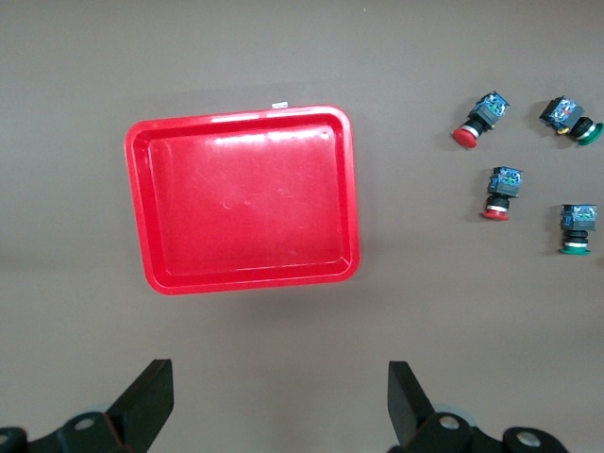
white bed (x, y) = Not in view.
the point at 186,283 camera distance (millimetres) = 582
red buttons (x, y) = 479,120
